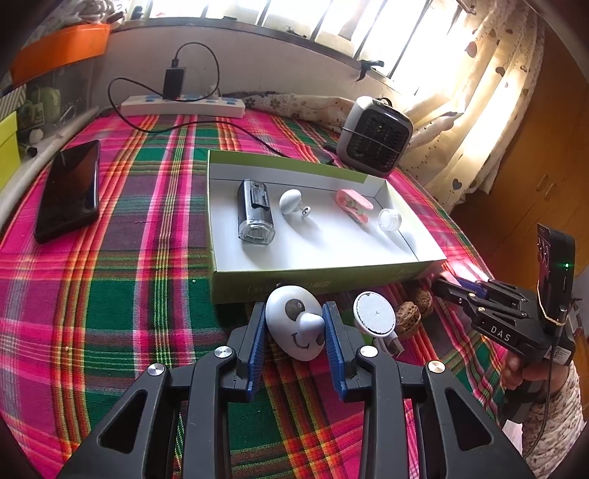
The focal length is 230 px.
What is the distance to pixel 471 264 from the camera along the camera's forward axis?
326mm

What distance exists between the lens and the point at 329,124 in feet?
1.687

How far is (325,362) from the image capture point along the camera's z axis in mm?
138

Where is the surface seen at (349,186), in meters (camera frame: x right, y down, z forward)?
(0.074, -0.085, 0.288)

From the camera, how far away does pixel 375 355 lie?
2.94 inches

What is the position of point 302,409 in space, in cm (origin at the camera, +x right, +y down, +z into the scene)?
(0.5, 9.4, 11.1)

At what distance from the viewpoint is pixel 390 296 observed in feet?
0.652

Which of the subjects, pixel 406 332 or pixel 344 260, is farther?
pixel 344 260

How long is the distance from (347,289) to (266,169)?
0.150 m

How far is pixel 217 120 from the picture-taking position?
347mm

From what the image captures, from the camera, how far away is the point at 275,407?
0.109 m

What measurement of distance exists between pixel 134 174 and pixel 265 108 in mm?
383

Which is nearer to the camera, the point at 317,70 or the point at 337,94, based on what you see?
the point at 317,70

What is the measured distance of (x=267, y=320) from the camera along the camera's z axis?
4.21 inches

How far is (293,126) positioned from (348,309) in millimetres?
430

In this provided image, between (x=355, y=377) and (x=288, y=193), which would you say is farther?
(x=288, y=193)

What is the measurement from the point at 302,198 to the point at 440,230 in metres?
0.282

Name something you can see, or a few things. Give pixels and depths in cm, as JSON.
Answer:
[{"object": "shallow green box", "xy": [401, 273], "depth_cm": 19.1}, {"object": "white face figurine", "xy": [291, 306], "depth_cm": 10.9}, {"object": "plaid-covered bench", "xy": [110, 280], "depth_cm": 11.9}]
